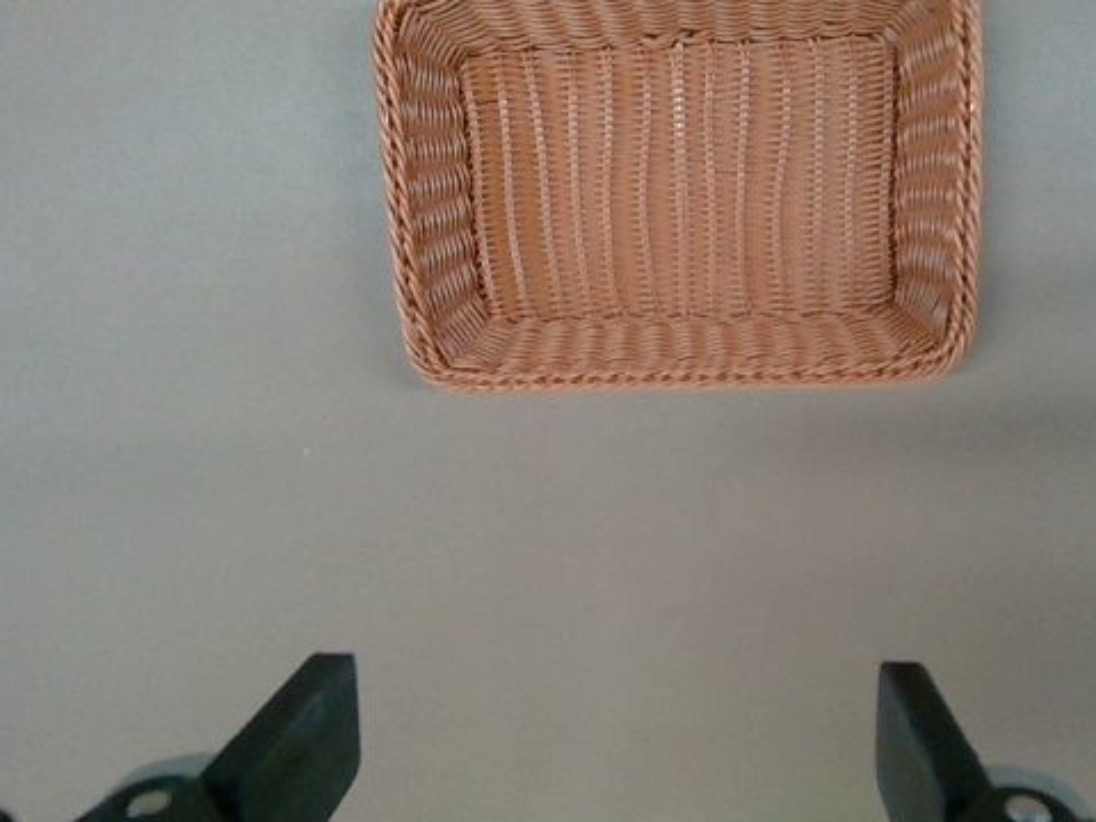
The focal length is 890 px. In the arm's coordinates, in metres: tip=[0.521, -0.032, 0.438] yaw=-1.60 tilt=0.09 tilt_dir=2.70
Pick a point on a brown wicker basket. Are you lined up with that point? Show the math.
Brown wicker basket: pixel (672, 170)
Where the gripper would land: (682, 370)
Gap right in the picture ~ -0.006 m
Gap up in the picture ~ 0.122 m
Picture right, in the arm's axes = (cos(yaw), sin(yaw)) = (cos(-1.60), sin(-1.60)) = (-0.029, -1.000)
Picture up, in the arm's axes = (-sin(yaw), cos(yaw)) = (1.000, -0.029)
Move = gap right * picture right + gap up * picture up = -0.006 * (-0.029, -1.000) + 0.122 * (1.000, -0.029) = (0.122, 0.002) m
New position = tip + move = (0.521, -0.032) + (0.122, 0.002) = (0.643, -0.030) m
Distance to move = sqrt(0.122**2 + 0.002**2) = 0.122 m
Lined up (within 0.02 m)? 0.122 >= 0.02, so no
